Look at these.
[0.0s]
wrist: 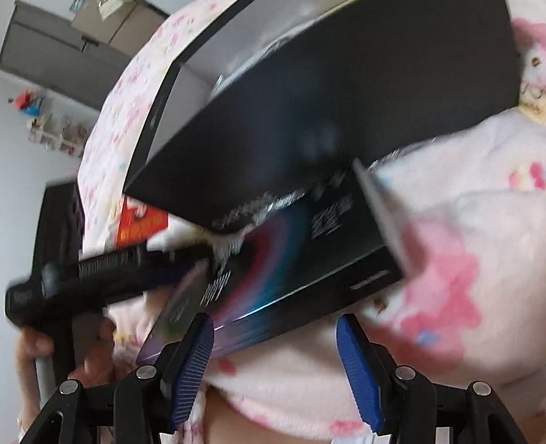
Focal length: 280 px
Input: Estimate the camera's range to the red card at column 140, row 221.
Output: approx. 0.356 m
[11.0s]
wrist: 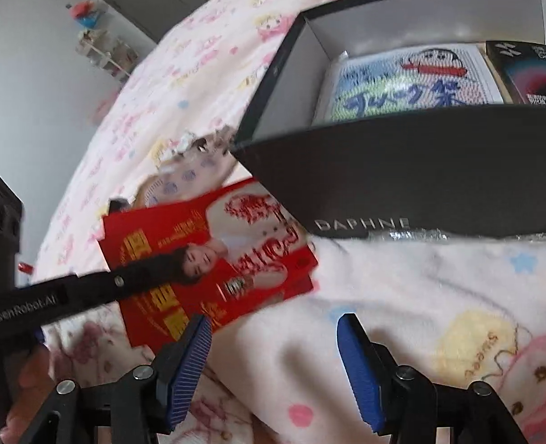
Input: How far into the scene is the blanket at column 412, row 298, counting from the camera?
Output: approx. 0.146 m
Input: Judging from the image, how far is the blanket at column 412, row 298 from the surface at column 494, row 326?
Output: approx. 0.056 m
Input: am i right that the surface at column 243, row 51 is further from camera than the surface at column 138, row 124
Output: no
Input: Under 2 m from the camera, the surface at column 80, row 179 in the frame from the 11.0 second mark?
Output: yes
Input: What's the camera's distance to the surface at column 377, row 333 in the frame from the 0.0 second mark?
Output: approx. 0.104 m
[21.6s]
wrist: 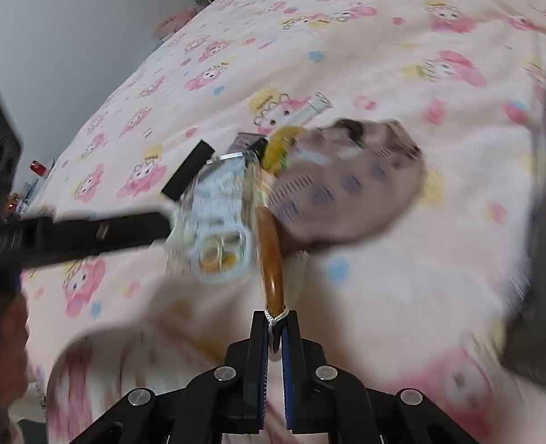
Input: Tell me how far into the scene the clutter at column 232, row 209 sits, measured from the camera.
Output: approx. 0.233 m
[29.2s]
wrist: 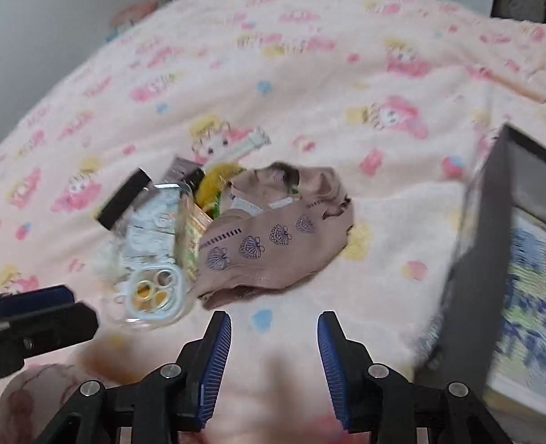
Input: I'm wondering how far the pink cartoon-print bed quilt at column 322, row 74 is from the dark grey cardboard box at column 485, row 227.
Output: approx. 0.282 m
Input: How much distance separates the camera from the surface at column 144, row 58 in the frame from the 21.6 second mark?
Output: approx. 1.683 m
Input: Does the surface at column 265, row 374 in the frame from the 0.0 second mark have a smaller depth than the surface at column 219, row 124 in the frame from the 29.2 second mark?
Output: yes
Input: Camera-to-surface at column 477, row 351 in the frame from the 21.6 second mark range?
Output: approx. 0.116 m
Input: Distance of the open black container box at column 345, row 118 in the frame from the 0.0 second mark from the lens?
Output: approx. 0.150 m
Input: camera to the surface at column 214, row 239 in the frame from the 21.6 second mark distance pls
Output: approx. 0.218 m
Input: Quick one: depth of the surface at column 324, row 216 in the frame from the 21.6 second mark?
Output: approx. 0.184 m
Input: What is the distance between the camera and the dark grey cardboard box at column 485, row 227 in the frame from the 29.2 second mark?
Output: approx. 0.164 m
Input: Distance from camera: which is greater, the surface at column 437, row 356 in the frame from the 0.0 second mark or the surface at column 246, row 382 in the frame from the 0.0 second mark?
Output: the surface at column 246, row 382 in the frame from the 0.0 second mark
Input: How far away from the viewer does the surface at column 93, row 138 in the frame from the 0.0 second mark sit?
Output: approx. 1.062 m
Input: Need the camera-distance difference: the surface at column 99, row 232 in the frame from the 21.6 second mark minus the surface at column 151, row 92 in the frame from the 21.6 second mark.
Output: approx. -0.425 m
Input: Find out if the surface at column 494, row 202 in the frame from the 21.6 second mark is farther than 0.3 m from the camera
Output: no
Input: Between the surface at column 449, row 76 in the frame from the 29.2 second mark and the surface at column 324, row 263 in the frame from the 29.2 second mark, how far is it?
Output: approx. 0.395 m
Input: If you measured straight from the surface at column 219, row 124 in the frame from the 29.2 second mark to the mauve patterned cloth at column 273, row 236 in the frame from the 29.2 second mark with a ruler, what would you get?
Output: approx. 0.191 m
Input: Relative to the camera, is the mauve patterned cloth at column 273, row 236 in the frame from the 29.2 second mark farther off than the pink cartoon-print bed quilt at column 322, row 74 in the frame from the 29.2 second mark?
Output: no
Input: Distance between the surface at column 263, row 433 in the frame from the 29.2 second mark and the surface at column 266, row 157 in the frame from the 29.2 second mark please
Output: approx. 0.266 m
